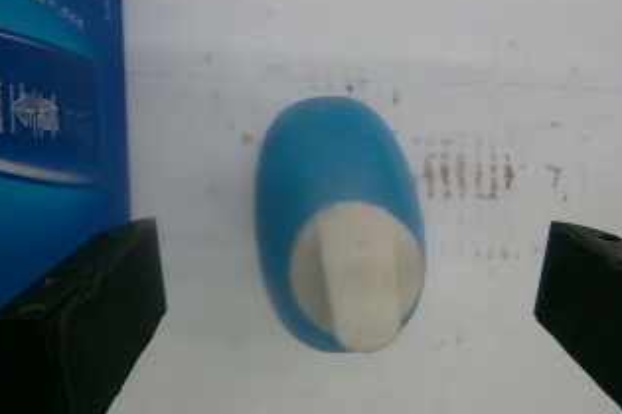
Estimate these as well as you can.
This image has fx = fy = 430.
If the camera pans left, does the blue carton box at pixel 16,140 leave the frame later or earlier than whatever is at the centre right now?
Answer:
Later.
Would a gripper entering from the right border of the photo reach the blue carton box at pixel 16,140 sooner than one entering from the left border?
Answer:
No.
